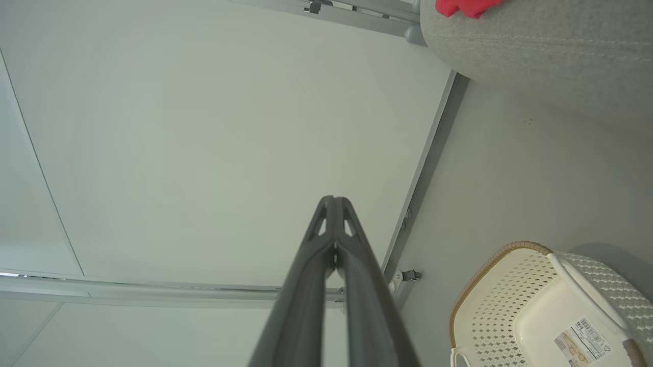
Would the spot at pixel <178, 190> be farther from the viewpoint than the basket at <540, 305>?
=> Yes
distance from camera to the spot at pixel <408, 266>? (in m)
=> 0.965 m
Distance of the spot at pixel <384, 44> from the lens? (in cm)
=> 64.8 cm
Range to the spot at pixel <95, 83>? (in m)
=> 0.623 m
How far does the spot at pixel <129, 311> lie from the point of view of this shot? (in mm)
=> 788 mm
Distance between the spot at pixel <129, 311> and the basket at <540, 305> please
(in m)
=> 1.110 m
